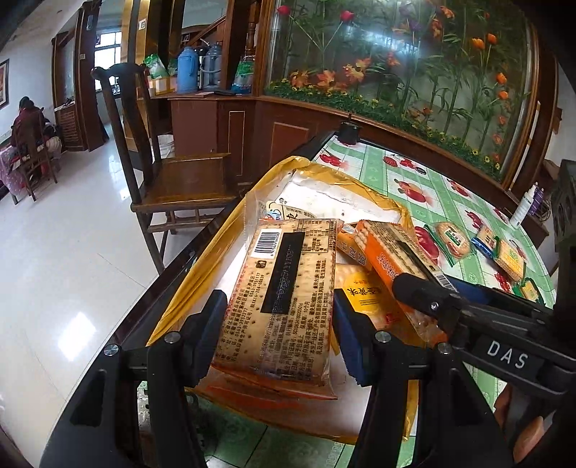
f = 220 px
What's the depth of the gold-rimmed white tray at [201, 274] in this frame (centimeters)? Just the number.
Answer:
15.3
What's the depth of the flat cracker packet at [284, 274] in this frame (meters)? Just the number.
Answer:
0.120
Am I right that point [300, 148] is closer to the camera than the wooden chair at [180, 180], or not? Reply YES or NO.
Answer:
YES
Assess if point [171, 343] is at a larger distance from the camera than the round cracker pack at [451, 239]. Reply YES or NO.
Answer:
NO
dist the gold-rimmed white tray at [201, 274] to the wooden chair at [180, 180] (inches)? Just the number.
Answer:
31.3
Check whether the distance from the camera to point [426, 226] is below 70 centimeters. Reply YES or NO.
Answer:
YES
